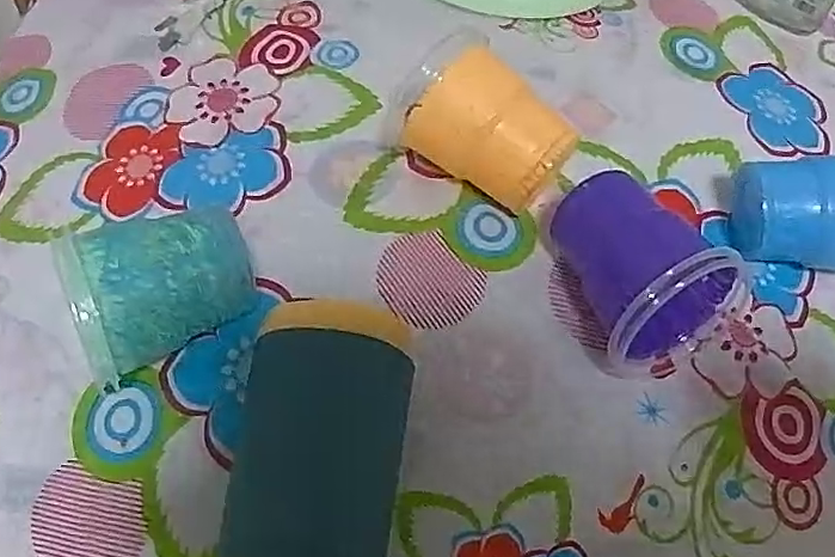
Q1. To move the view from the blue cup at (818, 210) over to the purple cup at (652, 280), should the camera pan left or right?
A1. Left.

Q2. If we keep only the pixel columns to the right of the orange cup at (480, 123)'s center, is the blue cup at (818, 210)'s center kept?
A2. Yes.

Q3. Would it be a mistake to describe the purple cup at (652, 280) as being to the right of the orange cup at (480, 123) in this photo?
A3. No.

Q4. If fog creeps into the image from the top edge, which of the orange cup at (480, 123) or the purple cup at (652, 280) is swallowed first?
A4. The orange cup.

